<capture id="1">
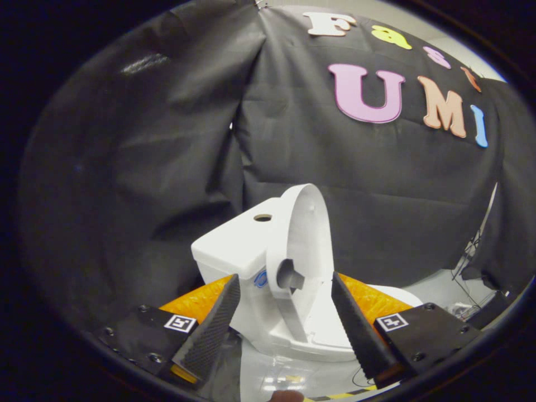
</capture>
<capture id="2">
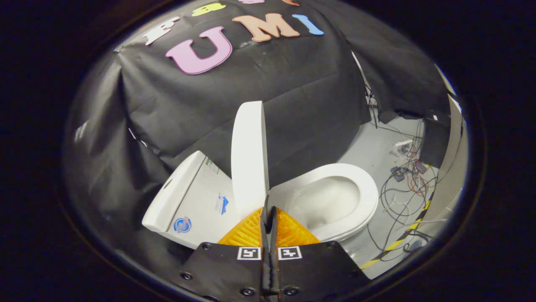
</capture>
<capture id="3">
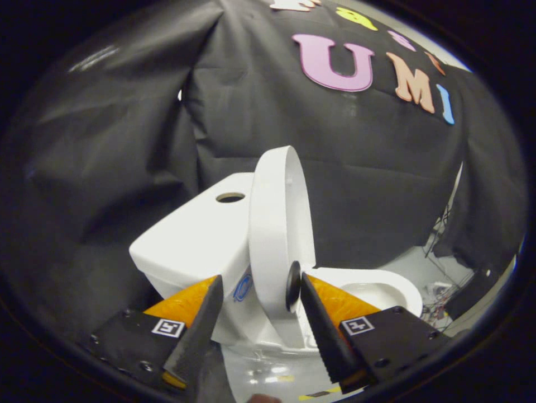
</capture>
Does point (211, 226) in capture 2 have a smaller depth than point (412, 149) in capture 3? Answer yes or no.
yes

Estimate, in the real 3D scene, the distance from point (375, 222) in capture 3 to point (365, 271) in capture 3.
roughly 32.6 cm

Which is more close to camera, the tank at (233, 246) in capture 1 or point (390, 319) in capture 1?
point (390, 319) in capture 1

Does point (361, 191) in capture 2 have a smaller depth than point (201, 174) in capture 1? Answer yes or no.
yes

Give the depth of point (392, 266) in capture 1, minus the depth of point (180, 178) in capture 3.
30.0 cm

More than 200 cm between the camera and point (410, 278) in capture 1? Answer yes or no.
no

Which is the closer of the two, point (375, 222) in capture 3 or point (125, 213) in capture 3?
point (125, 213) in capture 3

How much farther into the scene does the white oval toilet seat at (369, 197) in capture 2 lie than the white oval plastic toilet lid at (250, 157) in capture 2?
roughly 15.9 cm

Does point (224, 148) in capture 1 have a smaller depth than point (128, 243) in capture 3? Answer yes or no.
no

